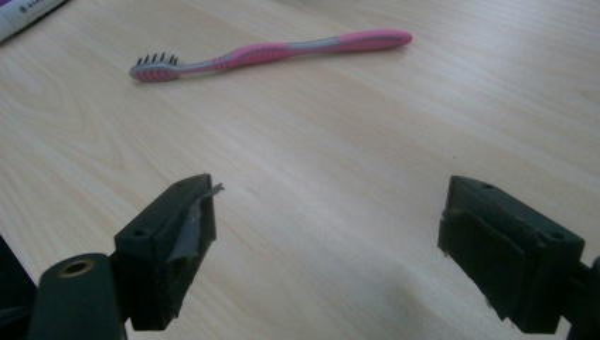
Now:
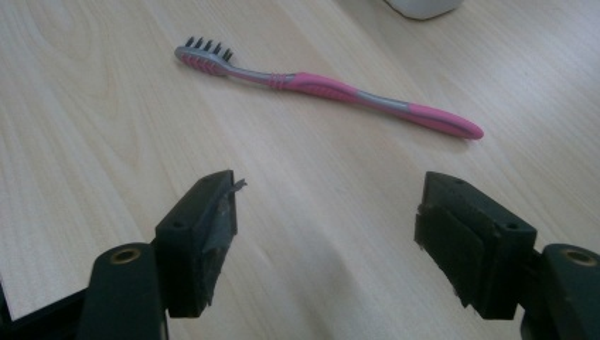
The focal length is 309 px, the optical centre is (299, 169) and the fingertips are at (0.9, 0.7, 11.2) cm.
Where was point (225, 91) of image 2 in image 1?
[181, 88]
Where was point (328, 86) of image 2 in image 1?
[263, 50]
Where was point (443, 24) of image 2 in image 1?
out of view
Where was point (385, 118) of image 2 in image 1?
[323, 57]
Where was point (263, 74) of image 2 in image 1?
[206, 61]
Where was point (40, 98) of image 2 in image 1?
[32, 147]
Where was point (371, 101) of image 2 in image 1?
[304, 48]
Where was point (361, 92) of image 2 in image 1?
[293, 44]
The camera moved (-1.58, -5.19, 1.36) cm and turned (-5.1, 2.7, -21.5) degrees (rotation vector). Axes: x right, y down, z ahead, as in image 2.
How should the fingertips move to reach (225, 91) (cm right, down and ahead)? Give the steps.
In image 1: (181, 88)
Lens distortion: small
Corrected for the turn = (181, 88) rotated by (5.1, -2.7, 21.5) degrees = (205, 14)
Parallax in y = 14 - 91 = -77 px
Pixels from centre = 14 - 169 = -155 px
Depth = (focal length * move down - pixels from centre * move ahead) / parallax = (309 * (-5.19) - (-155) * 1.36) / (-77) = (-1603.71 - (-210.8)) / (-77) = -1392.91 / (-77) = 18.1 cm
Right of the camera = (x - centre x) * depth / focal length = (225 - 299) * 18.1 / 309 = -4.3 cm
Down from the camera = (y - centre y) * depth / focal length = (91 - 169) * 18.1 / 309 = -4.6 cm
From the fingertips = (right, down, depth) - fingertips = (-4.3, -4.6, 18.1) - (0.9, 0.7, 11.2) = (-5.2, -5.3, 6.9) cm
Between the fingers? no
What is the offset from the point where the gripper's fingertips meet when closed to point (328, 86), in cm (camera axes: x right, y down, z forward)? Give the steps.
In image 1: (263, 50)
Lens distortion: small
Corrected for the turn = (263, 50) rotated by (5.1, -2.7, 21.5) degrees = (300, 9)
Parallax in y = 9 - 86 = -77 px
Pixels from centre = 9 - 169 = -160 px
Depth = (focal length * move down - pixels from centre * move ahead) / parallax = (309 * (-5.19) - (-160) * 1.36) / (-77) = (-1603.71 - (-217.6)) / (-77) = -1386.11 / (-77) = 18.0 cm
Right of the camera = (x - centre x) * depth / focal length = (328 - 299) * 18.0 / 309 = 1.7 cm
Down from the camera = (y - centre y) * depth / focal length = (86 - 169) * 18.0 / 309 = -4.8 cm
From the fingertips = (right, down, depth) - fingertips = (1.7, -4.8, 18.0) - (0.9, 0.7, 11.2) = (0.8, -5.5, 6.8) cm
Between the fingers? no
